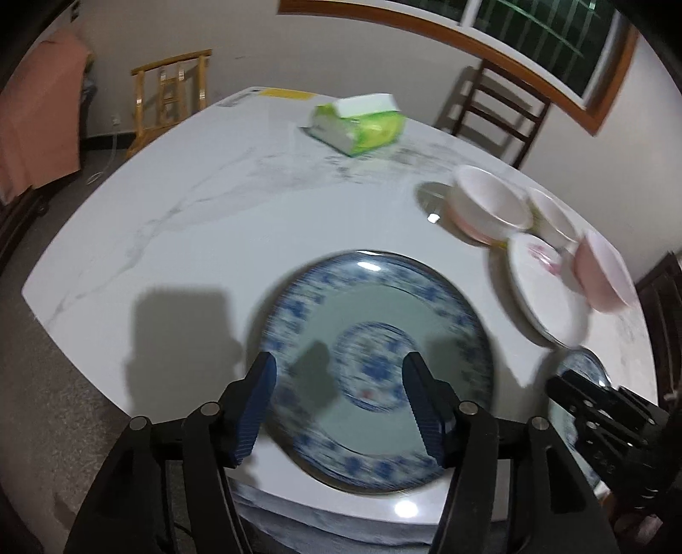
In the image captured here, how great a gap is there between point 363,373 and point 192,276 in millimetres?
174

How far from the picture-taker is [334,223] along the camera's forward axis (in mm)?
277

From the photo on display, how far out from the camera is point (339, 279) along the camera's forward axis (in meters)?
0.217

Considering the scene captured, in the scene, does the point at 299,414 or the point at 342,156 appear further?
the point at 342,156

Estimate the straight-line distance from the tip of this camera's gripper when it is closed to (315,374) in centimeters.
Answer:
6.1

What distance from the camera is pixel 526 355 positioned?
0.755 feet

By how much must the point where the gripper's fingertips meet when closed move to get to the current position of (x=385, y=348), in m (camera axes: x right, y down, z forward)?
(0.037, 0.012, 0.071)

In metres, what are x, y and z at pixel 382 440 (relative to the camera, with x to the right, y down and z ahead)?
(0.030, 0.107, 0.163)

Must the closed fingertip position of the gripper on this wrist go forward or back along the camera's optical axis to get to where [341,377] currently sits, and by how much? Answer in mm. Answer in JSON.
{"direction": "forward", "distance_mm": 55}

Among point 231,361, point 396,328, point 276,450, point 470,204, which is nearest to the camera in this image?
point 276,450

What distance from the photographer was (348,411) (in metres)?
0.174

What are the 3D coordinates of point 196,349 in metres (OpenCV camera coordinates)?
(-0.114, 0.048, 0.183)

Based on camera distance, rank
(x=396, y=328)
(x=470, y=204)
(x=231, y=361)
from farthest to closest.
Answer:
(x=470, y=204), (x=396, y=328), (x=231, y=361)

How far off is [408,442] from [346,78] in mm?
1234

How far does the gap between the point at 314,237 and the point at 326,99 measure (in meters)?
0.478

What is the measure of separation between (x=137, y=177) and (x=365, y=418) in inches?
16.78

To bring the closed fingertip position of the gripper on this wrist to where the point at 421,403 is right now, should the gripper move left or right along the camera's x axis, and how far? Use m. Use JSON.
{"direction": "right", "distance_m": 0.029}

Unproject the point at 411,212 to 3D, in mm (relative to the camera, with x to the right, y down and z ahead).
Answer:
(90, -96, 312)

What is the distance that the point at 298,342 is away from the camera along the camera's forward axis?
0.190 metres

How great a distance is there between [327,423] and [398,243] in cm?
19.5

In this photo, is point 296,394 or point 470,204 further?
point 470,204

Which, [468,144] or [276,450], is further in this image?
[468,144]

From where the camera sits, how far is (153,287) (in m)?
0.202

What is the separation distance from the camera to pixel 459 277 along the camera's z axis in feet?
0.881

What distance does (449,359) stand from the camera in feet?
0.665

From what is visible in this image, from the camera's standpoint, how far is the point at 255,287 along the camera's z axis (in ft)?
0.724

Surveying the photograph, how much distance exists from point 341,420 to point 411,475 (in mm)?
65
